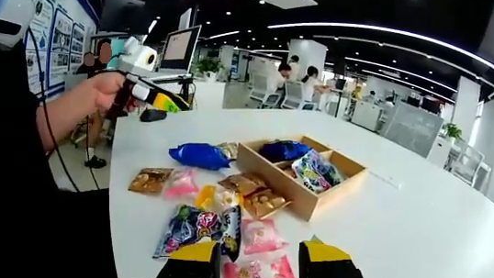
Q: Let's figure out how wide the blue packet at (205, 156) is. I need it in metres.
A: 0.044m
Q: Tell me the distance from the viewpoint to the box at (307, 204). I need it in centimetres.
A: 26.6cm
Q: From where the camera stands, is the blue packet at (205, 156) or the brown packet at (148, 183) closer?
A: the brown packet
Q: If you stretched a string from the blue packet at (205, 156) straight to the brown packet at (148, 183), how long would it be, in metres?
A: 0.115m
